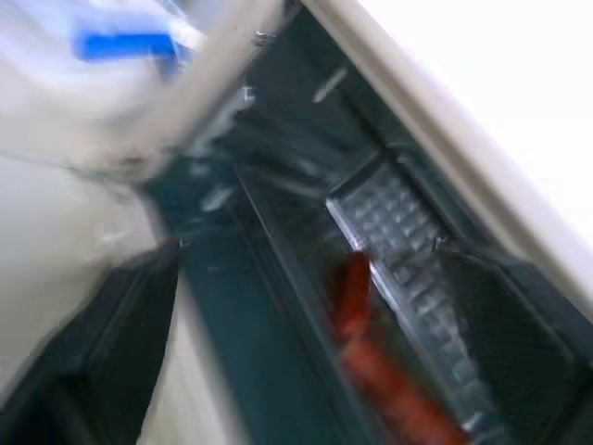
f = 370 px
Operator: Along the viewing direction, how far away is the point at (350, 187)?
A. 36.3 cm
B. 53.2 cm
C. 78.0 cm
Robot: A. 36.3 cm
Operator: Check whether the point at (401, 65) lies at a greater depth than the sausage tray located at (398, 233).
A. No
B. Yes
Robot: A. No
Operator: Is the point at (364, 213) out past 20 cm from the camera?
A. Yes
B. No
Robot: A. Yes
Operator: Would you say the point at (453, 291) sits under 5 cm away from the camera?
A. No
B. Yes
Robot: A. No
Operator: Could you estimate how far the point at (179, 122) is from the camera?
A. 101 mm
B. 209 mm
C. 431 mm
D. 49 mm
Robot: B. 209 mm
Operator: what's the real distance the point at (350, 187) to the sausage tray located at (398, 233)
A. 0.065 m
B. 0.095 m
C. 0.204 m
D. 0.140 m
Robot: A. 0.065 m
